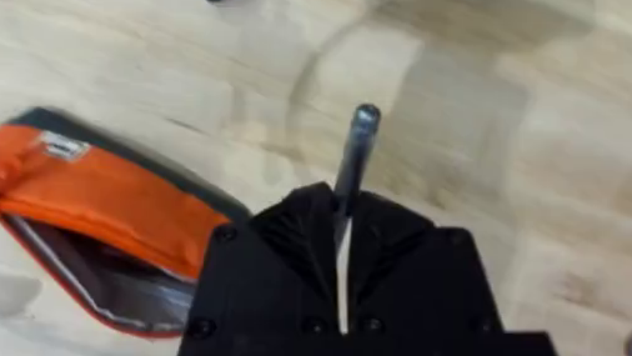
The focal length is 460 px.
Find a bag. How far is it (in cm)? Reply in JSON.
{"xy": [85, 200], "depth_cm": 30.8}
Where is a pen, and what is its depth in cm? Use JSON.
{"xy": [357, 155], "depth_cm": 17.9}
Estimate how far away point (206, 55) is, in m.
0.370
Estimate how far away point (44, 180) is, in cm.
31.5
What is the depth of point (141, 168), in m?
0.357
